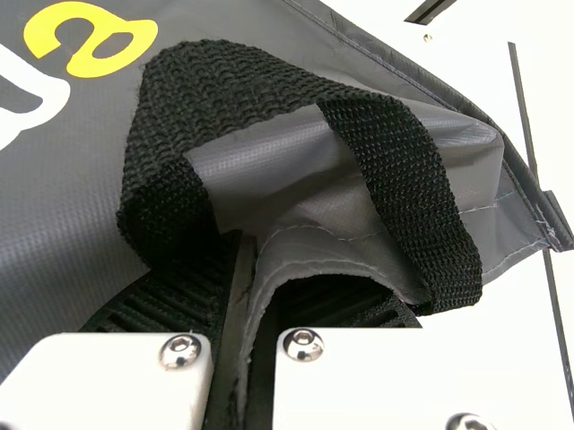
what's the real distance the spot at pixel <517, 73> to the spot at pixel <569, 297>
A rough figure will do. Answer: Around 333 millimetres.
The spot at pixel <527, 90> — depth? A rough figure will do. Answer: Around 516 millimetres.
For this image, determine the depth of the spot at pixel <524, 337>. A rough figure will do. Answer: Around 453 millimetres.
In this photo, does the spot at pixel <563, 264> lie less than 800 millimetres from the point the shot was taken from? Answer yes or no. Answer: Yes.
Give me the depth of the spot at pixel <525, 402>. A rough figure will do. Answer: Around 440 millimetres.
